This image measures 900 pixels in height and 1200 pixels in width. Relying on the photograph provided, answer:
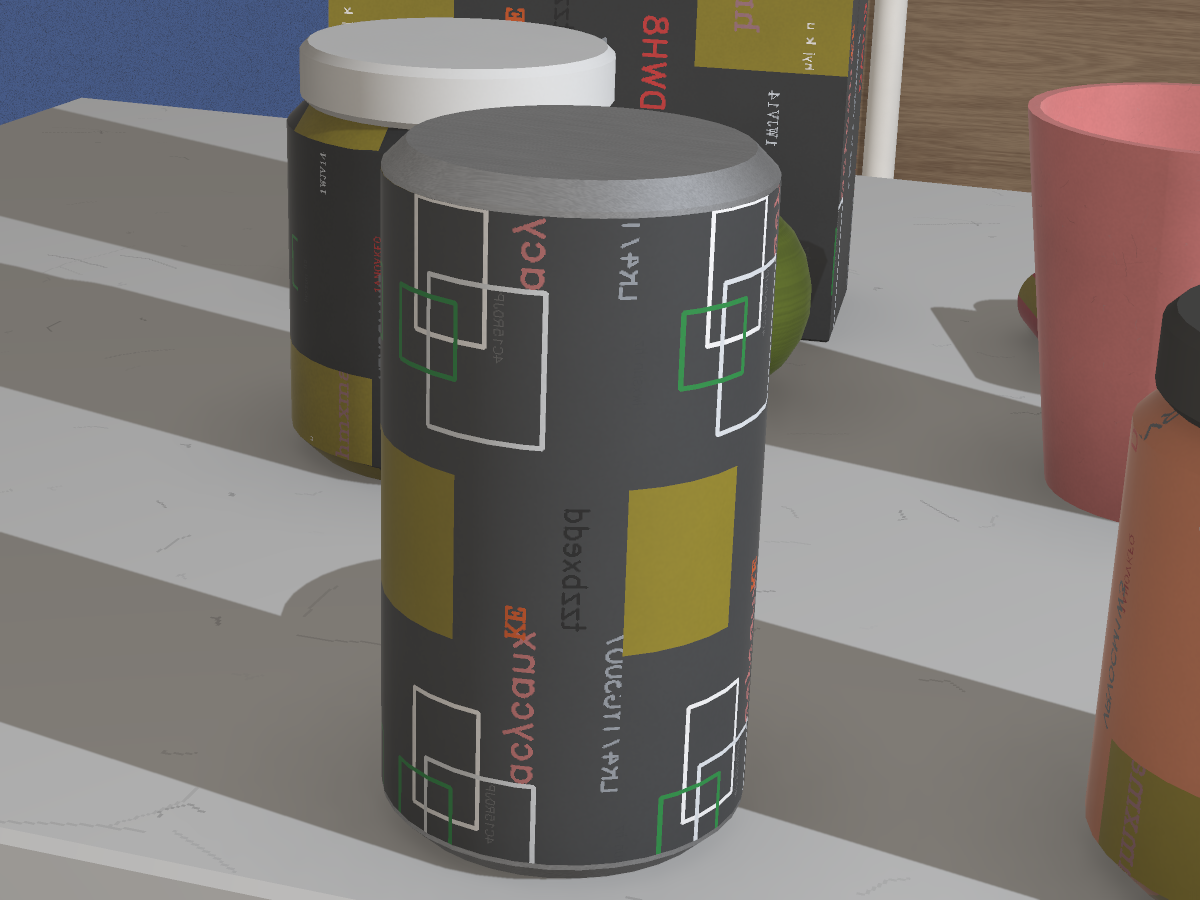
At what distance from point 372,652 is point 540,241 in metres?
0.149

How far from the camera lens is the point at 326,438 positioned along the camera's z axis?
0.551 metres

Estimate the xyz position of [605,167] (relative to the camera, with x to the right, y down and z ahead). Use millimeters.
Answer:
(1, -44, 343)

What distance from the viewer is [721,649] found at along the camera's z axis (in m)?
0.371

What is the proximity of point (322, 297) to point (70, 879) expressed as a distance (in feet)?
0.637

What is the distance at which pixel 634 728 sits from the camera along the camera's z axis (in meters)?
0.364

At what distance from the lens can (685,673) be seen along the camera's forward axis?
36.6cm

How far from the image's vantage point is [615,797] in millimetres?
367

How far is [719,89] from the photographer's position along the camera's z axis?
654 millimetres

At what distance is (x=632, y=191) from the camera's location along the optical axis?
0.334 m

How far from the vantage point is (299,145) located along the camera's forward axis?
1.753ft

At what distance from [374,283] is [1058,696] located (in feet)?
0.625

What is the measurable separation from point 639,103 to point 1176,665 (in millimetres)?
346

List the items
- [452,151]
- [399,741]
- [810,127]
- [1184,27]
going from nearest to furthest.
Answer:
[452,151] → [399,741] → [810,127] → [1184,27]

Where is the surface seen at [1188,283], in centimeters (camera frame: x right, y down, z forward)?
(13.6, -3.8, 50.6)

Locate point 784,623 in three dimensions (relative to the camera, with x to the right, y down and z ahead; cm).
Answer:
(4.0, 3.8, 47.8)

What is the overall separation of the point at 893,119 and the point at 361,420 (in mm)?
1429

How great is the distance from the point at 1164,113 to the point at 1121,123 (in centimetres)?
1.2

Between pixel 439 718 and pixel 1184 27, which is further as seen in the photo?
pixel 1184 27

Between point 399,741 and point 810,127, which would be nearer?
point 399,741

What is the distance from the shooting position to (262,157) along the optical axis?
2.916 feet

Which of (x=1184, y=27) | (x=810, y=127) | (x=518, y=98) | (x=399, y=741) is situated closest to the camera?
(x=399, y=741)
